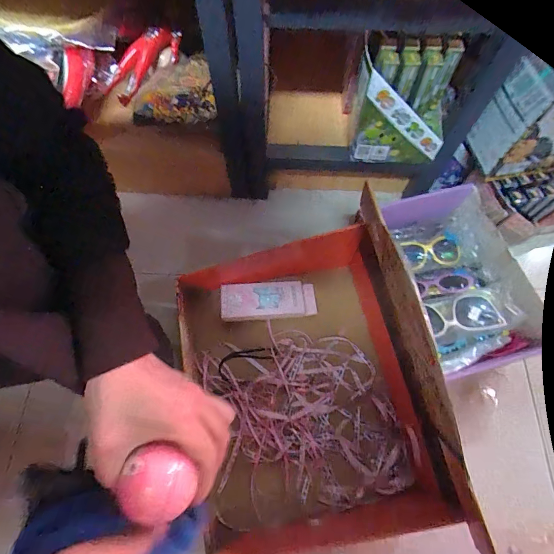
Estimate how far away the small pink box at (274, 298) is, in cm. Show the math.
Edges: (220, 304), (315, 298)
True size ~ 16.2 cm
Size in pixels = sqrt((315 - 220)**2 + (304 - 298)**2) = 95 px
Focal length ~ 340 px
Depth = focal length * true size / size in pixels = 340 * 16.2 / 95 = 58.0 cm
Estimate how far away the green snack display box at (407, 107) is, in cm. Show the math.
Edges: (406, 36), (406, 163)
True size ~ 18.4 cm
Size in pixels = 163 - 36 = 127 px
Depth = focal length * true size / size in pixels = 340 * 18.4 / 127 = 49.3 cm
